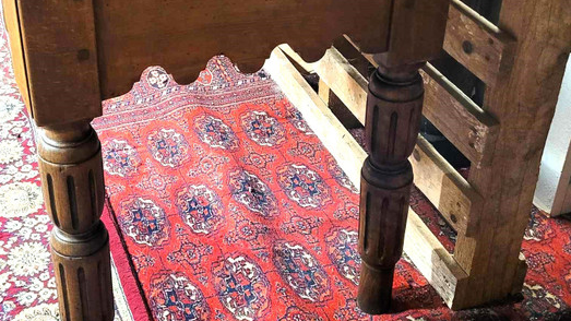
The wooden slat near <352, 168> and the carved leg foot near <80, 245> are 0.71 meters apart.
Given pixel <401, 142> and the wooden slat near <352, 168>, the farther one from the lens is the wooden slat near <352, 168>.
The camera depth at the carved leg foot near <80, 245> is 1.58 meters.
